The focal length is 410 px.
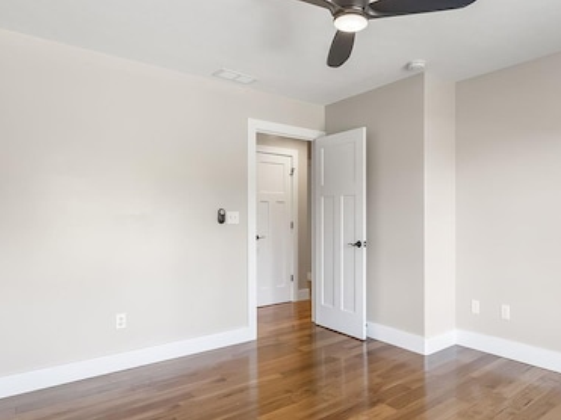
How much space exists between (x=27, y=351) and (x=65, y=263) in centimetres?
63

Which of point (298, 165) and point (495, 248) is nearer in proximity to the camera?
point (495, 248)

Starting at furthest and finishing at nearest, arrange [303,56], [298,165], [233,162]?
[298,165] > [233,162] > [303,56]

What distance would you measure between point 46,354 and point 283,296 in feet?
10.1

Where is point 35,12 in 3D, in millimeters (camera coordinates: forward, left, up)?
(2813, 1448, 1198)

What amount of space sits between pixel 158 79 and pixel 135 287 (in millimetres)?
1727

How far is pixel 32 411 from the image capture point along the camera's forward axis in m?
2.81

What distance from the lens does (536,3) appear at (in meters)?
2.20

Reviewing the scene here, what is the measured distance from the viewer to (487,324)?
3.29 meters

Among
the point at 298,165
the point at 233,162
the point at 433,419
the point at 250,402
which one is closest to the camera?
the point at 433,419

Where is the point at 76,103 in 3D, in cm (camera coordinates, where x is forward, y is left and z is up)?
(333, 146, 78)

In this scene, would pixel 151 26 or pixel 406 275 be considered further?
pixel 406 275

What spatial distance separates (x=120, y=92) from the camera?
3486 mm

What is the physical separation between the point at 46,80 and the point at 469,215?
137 inches

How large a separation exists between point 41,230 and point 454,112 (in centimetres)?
346

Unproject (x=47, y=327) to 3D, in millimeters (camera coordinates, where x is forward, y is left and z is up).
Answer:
(3197, 1612, -845)

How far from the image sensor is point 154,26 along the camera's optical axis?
2.87m

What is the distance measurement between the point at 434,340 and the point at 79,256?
293cm

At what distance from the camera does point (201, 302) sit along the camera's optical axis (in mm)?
3799

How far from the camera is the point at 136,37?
121 inches

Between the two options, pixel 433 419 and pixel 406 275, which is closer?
pixel 433 419

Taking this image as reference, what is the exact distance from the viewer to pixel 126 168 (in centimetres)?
349

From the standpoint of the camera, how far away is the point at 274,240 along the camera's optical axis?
5.69 metres
